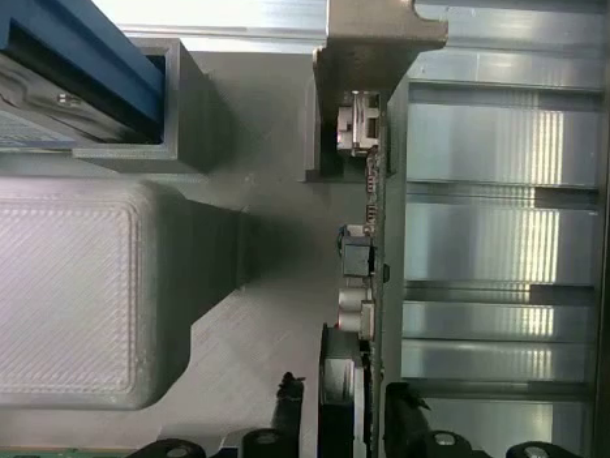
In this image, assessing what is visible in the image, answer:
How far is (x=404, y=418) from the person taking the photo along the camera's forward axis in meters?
0.121

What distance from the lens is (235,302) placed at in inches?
7.97

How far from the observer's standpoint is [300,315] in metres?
0.202

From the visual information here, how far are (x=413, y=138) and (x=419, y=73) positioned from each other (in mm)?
26

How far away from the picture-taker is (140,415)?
0.664 ft

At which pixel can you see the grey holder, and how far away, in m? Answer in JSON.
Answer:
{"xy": [252, 315], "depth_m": 0.202}

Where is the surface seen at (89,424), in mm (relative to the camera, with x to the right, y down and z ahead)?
(-85, 77, 202)

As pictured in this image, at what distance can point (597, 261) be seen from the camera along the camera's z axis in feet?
0.640

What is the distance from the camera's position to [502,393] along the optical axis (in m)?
0.206

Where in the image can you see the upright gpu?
[357,302]

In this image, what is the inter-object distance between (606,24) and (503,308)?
120 millimetres

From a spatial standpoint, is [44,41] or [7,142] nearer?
[44,41]

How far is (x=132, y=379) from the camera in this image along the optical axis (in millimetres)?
61

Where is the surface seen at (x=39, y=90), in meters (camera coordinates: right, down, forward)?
(-0.055, -0.029, 0.109)

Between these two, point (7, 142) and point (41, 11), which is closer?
point (41, 11)

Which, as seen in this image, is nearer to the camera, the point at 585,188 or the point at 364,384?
the point at 364,384

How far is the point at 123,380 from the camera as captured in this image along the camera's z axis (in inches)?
2.38

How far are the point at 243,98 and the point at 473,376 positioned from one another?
0.477 ft

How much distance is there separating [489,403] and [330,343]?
10.5cm
